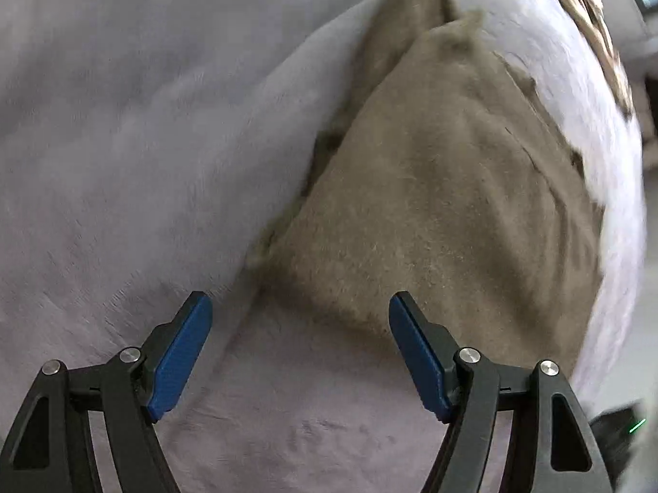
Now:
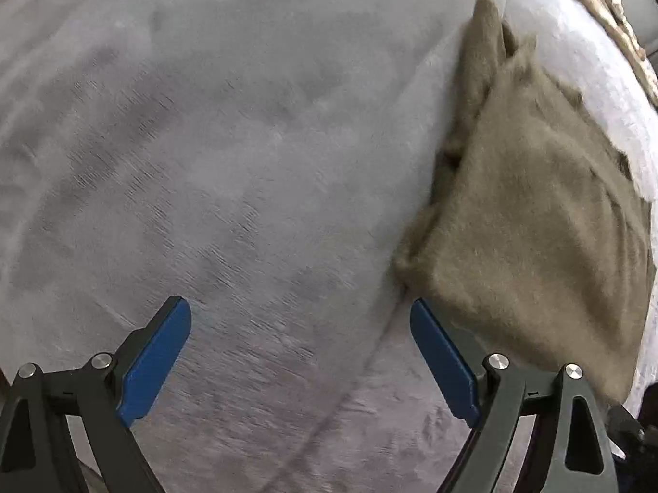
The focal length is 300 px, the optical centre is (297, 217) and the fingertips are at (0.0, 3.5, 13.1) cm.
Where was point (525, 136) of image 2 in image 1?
[448, 114]
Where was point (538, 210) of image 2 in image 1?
[456, 202]
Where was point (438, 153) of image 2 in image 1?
[319, 136]
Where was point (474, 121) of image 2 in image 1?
[371, 95]
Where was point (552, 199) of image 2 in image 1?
[476, 190]
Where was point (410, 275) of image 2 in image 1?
[266, 273]
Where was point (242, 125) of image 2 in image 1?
[93, 112]
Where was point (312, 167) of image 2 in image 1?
[160, 155]
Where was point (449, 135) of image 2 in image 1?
[337, 115]
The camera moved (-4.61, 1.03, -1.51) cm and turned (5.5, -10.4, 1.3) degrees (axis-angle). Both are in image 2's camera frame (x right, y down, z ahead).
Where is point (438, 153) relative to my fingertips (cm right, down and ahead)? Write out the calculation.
Match in image 1: (319, 136)
Lens distortion: too large to triangulate
Depth ~ 16.5 cm
Right of the camera ~ 8.6 cm
Down from the camera ~ -3.9 cm
From the fingertips = (right, down, depth) - fingertips = (8.6, -3.9, 16.5) - (0.0, 3.5, 13.1) = (8.6, -7.4, 3.4) cm
Between the fingers? no
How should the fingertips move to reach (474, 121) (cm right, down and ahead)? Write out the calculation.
Match in image 1: (371, 95)
Lens distortion: too large to triangulate
Depth ~ 16.7 cm
Right of the camera ~ 11.8 cm
Down from the camera ~ -6.4 cm
From the fingertips = (right, down, depth) - fingertips = (11.8, -6.4, 16.7) - (0.0, 3.5, 13.1) = (11.8, -9.9, 3.6) cm
Between the fingers? no
